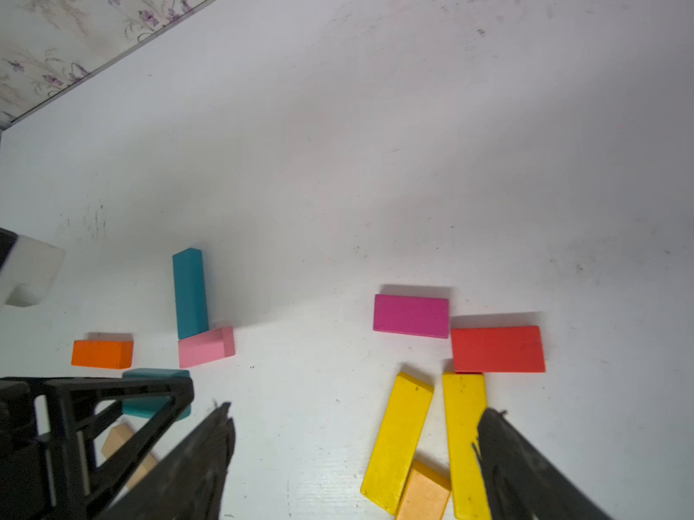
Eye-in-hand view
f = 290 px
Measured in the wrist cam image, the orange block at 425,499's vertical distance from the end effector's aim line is 15 cm down.
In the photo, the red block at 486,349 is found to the right of the gripper.
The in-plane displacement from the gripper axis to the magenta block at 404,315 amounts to 4 cm right and 5 cm down.
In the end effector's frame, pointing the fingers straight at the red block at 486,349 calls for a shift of 10 cm right and 6 cm down.
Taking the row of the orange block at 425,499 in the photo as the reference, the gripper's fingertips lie above it.
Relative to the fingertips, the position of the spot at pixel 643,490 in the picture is lower.
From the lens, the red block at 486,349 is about 22 cm away.
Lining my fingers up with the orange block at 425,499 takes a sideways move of 5 cm right.
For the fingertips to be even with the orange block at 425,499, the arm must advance 6 cm.
